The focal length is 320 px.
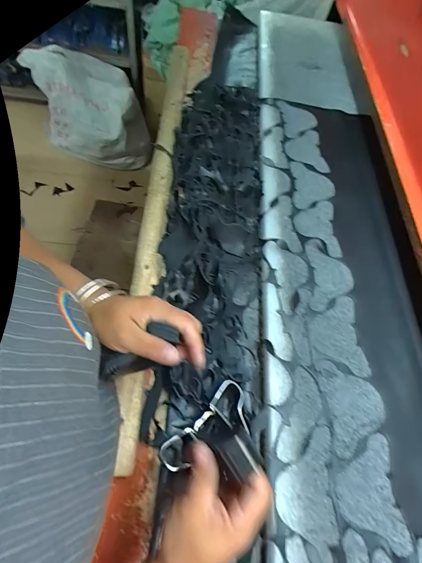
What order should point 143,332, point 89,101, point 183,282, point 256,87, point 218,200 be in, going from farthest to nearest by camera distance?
1. point 89,101
2. point 256,87
3. point 218,200
4. point 183,282
5. point 143,332

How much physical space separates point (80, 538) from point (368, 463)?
1.262 feet

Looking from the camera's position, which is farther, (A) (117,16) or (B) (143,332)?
(A) (117,16)

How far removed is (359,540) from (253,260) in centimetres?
43.5

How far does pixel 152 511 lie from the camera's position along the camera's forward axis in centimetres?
40.6

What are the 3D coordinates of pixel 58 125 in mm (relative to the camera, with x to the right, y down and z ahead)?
(-736, -754, 1545)

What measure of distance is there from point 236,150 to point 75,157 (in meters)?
1.296

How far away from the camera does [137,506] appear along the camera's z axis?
0.406 m

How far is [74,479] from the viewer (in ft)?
0.780

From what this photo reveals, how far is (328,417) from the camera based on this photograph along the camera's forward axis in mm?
465

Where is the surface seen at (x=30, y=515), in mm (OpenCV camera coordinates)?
(-113, 147, 201)

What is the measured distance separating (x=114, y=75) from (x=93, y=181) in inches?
20.25

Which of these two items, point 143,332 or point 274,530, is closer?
point 143,332

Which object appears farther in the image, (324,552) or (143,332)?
(324,552)

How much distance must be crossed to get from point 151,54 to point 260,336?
137.8 centimetres

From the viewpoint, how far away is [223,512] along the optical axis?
0.285 m

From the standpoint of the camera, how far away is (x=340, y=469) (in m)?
0.438

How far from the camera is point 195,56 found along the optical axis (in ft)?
2.817

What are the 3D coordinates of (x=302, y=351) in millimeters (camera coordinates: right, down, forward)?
(146, 112, 511)

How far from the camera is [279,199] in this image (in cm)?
65.1

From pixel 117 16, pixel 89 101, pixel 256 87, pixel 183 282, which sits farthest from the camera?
pixel 89 101

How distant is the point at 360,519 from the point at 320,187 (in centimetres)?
57.6

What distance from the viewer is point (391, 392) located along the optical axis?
50.5 cm
